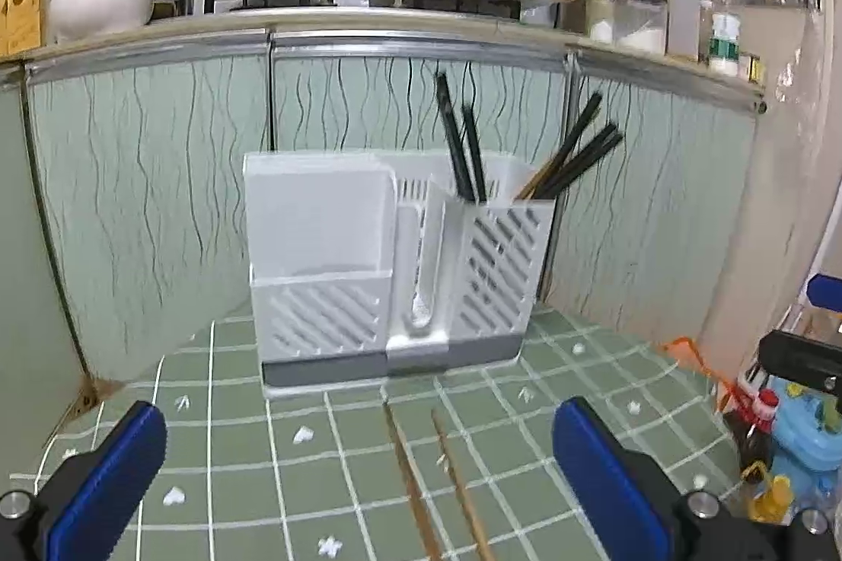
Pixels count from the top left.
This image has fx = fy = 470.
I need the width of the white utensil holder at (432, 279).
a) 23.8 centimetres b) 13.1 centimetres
a
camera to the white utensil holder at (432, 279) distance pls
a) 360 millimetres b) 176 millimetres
a
